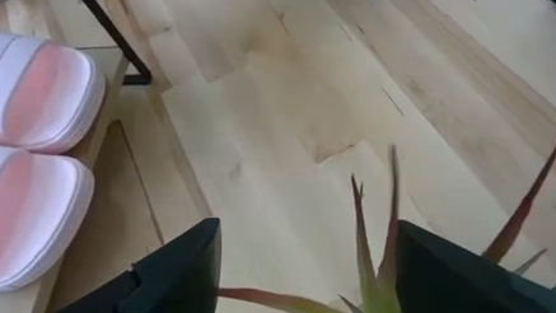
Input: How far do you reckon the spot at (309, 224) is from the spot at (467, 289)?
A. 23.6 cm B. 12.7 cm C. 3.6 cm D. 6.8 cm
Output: A.
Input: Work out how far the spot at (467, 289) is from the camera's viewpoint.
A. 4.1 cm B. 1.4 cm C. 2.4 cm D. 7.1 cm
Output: D.
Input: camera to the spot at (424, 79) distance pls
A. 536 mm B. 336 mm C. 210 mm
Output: B.
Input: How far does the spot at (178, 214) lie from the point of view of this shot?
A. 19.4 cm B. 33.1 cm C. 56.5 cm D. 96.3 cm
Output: B.
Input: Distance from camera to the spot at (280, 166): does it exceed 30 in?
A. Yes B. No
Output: B.
